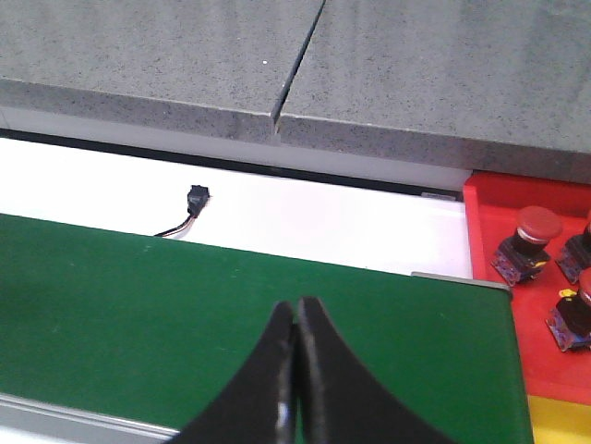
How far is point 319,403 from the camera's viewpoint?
0.236 ft

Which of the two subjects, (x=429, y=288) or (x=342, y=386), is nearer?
(x=342, y=386)

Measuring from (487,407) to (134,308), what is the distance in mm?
256

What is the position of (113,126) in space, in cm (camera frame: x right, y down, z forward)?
(-21.9, -10.4, 55.8)

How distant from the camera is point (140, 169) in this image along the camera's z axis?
564mm

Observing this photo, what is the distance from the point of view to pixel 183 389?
30.3 cm

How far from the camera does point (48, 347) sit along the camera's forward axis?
1.060 ft

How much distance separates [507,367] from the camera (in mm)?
318

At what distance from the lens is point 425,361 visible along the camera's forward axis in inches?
12.59

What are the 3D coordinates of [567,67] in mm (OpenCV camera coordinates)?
(338, -177, 564)

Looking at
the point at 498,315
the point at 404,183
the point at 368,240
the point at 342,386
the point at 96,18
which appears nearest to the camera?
the point at 342,386

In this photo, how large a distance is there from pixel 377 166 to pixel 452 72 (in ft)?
0.493

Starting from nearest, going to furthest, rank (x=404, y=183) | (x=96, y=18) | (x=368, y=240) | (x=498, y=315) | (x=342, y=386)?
(x=342, y=386) < (x=498, y=315) < (x=368, y=240) < (x=404, y=183) < (x=96, y=18)

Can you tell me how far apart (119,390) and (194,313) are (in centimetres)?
7.1

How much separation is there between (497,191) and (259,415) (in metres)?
0.496

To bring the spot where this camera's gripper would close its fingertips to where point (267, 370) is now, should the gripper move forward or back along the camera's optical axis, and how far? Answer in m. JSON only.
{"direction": "back", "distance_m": 0.035}

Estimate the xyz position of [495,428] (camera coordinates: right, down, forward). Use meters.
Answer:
(0.128, 0.137, 0.289)

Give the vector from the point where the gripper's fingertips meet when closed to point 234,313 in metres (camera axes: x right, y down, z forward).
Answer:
(-0.047, 0.045, 0.227)

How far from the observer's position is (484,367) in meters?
0.317

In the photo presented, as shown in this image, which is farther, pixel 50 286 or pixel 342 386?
pixel 50 286

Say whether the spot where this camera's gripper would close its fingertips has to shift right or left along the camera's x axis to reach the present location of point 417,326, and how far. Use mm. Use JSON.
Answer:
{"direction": "right", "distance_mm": 90}

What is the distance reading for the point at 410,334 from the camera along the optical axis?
33.4 cm

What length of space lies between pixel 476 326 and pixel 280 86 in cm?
32.8

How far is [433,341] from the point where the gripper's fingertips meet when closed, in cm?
24.3

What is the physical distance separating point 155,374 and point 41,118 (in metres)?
0.414

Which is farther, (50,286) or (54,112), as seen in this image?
(54,112)

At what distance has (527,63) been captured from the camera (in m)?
0.568
